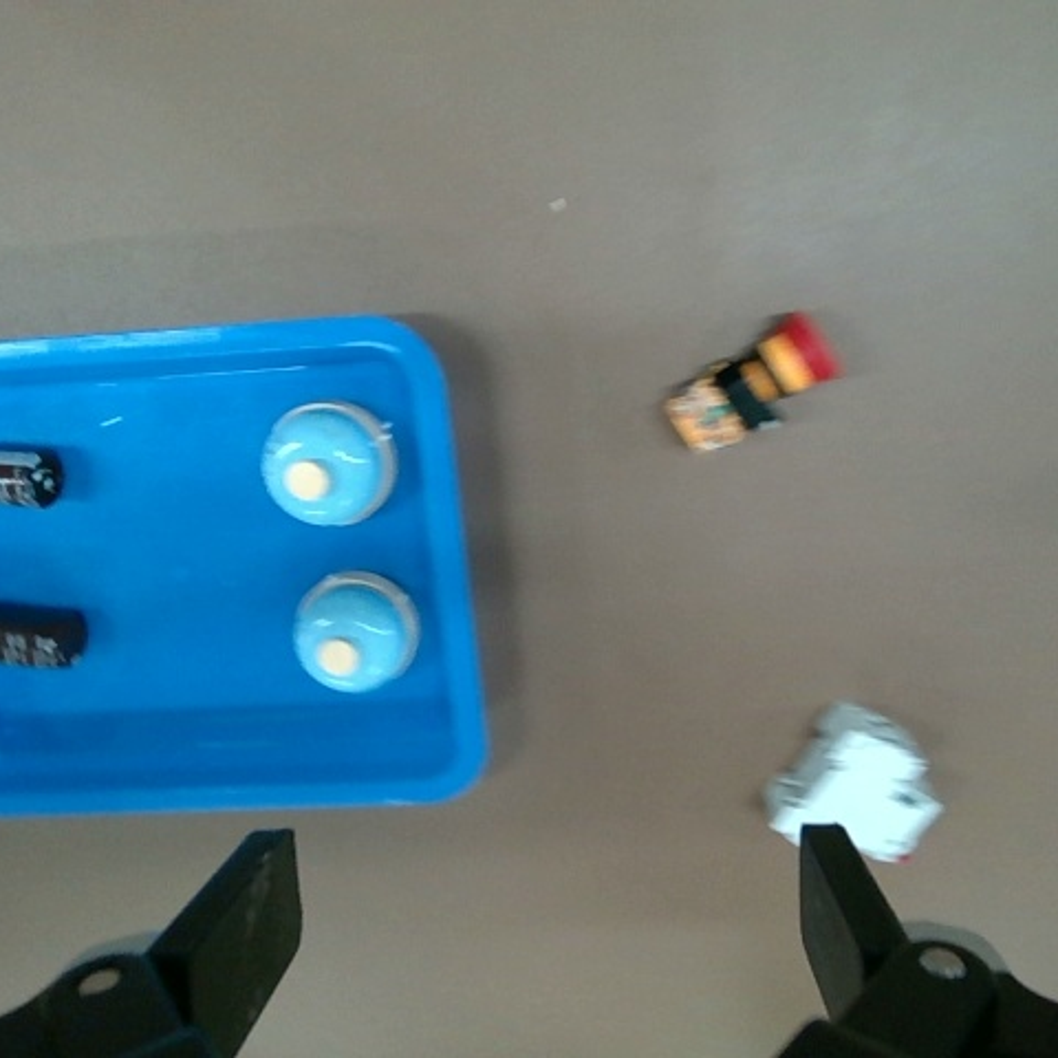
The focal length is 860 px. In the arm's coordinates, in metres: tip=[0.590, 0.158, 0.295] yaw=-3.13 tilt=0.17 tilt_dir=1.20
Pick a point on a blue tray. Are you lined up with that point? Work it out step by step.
Blue tray: at (190, 706)
Going straight down, the gripper lands at: (614, 491)
Offset right in the picture ≈ -0.249 m
Offset up in the picture ≈ -0.127 m
Picture right, in the arm's axes = (cos(yaw), sin(yaw)) = (cos(-3.13), sin(-3.13)) = (-1.000, -0.012)
Picture up, in the arm's axes = (-sin(yaw), cos(yaw)) = (0.012, -1.000)
Move = offset right × picture right + offset up × picture up = -0.249 × (-1.000, -0.012) + (-0.127) × (0.012, -1.000) = (0.247, 0.130) m
New position = tip + move = (0.590, 0.158) + (0.247, 0.130) = (0.837, 0.288) m
Length of the move = √(0.247² + 0.130²) = 0.279 m
Lined up (within 0.02 m)? 0.279 ≥ 0.02, so no
